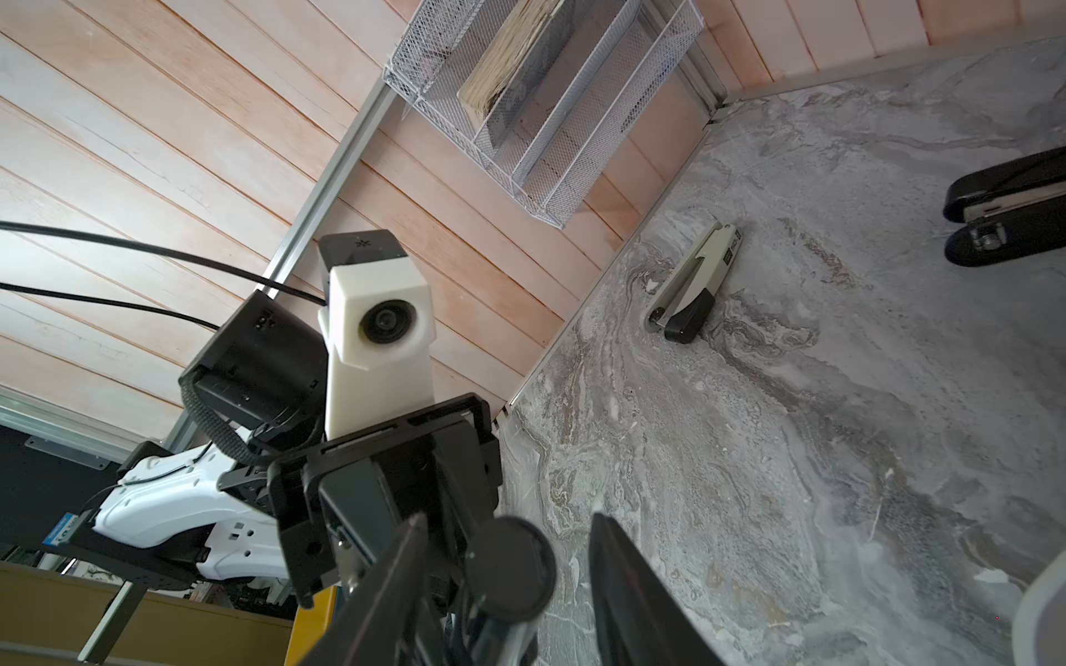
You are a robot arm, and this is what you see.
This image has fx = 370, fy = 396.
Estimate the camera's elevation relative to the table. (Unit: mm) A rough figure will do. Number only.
354
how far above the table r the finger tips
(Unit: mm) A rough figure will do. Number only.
285
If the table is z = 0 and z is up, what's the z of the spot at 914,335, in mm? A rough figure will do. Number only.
0
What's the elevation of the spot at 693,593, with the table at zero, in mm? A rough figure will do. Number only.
0
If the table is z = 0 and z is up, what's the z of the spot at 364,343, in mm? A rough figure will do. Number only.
335
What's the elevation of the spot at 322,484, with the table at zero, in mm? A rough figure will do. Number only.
323
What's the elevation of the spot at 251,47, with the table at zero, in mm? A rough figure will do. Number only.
575
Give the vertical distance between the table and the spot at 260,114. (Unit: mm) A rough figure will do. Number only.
535
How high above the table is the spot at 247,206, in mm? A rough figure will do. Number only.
499
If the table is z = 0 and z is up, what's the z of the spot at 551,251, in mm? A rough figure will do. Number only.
76
